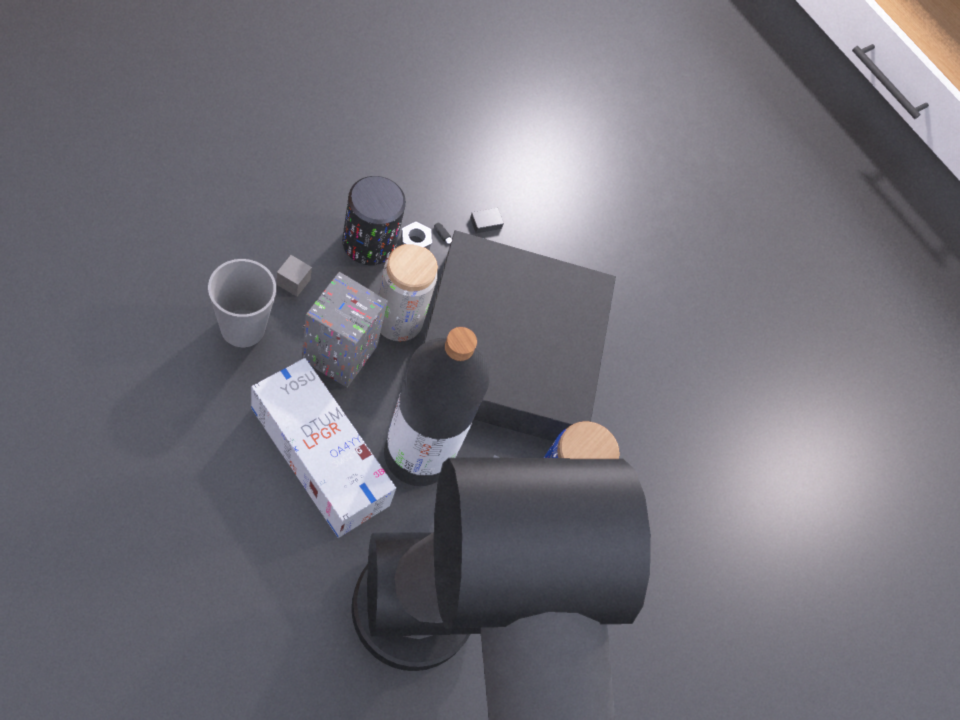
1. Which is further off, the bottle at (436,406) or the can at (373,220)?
the can
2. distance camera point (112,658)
1.16m
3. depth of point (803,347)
1.52m
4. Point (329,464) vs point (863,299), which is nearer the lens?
point (329,464)
